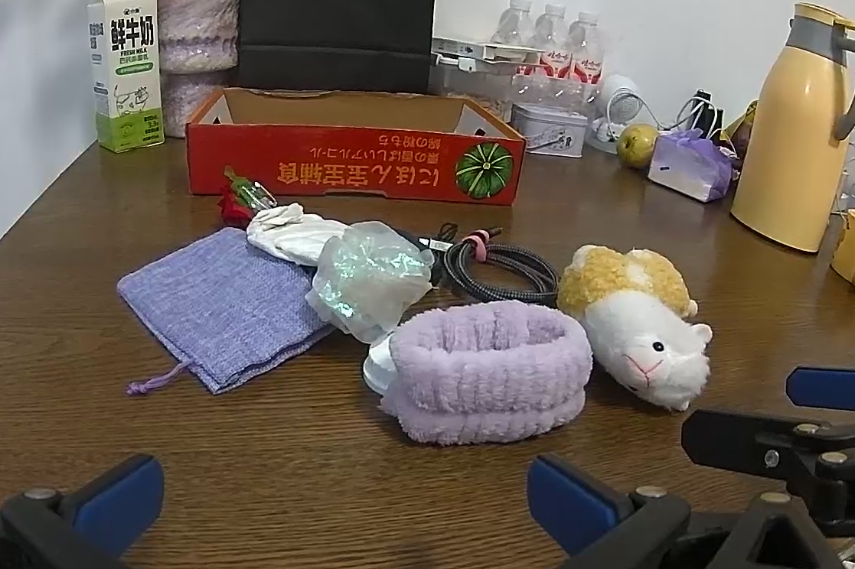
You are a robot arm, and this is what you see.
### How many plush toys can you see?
Just one.

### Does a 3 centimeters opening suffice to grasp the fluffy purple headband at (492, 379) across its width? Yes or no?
no

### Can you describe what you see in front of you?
I see a cluttered tabletop with a fluffy purple band, a plush toy, a drawstring pouch, a coiled cable and an open red box, with bottles, a carton and a yellow jug behind them and gripper jaws along the bottom edge.

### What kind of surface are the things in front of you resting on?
A brown wooden tabletop.

